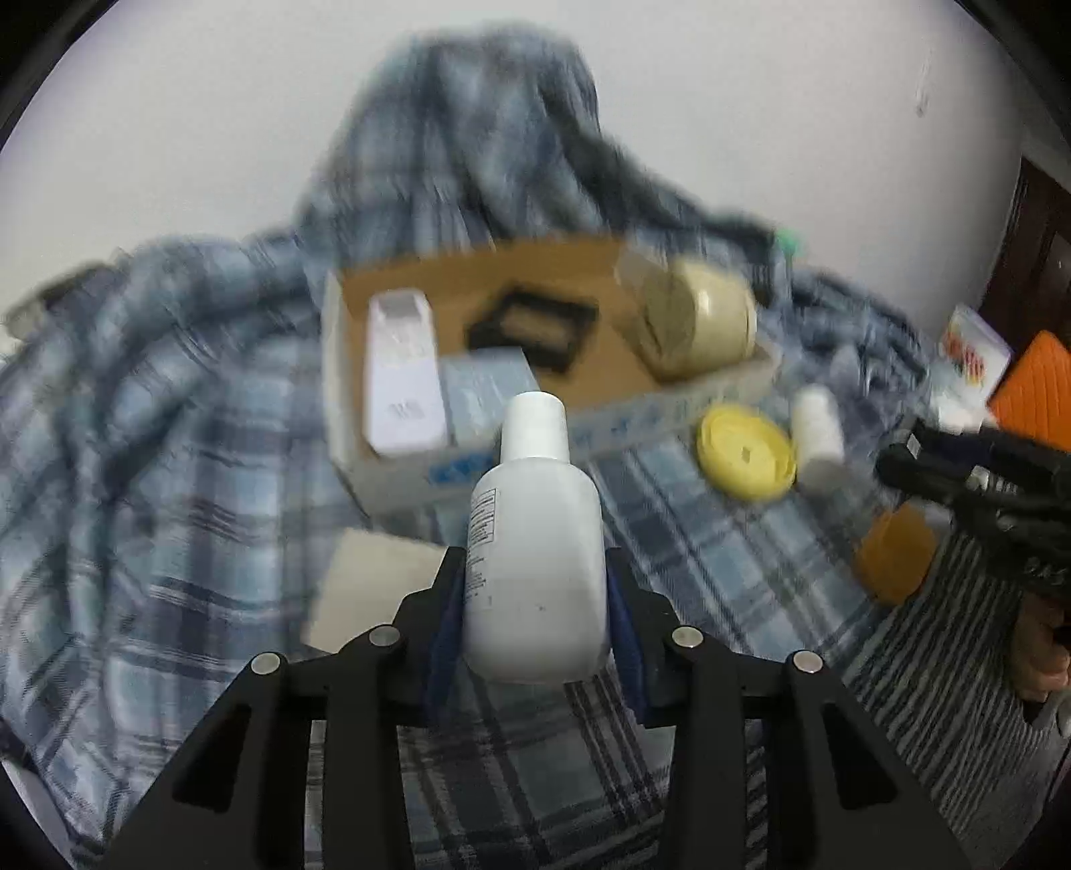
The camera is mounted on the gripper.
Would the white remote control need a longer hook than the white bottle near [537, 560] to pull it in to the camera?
Yes
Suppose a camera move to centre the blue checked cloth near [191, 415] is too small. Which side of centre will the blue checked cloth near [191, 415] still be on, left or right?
Left
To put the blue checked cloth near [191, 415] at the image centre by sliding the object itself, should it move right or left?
Right
